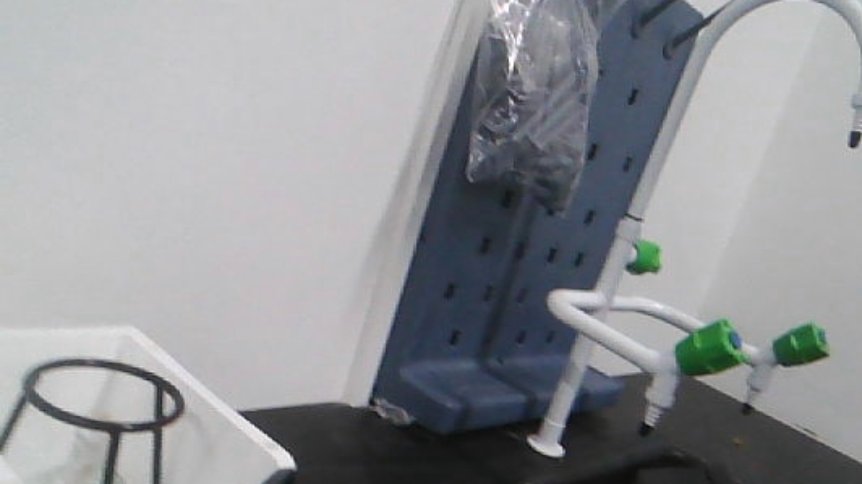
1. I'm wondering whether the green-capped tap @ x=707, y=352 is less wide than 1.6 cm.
No.
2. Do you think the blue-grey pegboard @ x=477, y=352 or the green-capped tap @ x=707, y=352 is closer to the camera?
The green-capped tap.
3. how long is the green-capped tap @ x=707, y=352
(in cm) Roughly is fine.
5 cm.
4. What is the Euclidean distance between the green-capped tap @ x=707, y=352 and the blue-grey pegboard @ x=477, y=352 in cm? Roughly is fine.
36 cm.
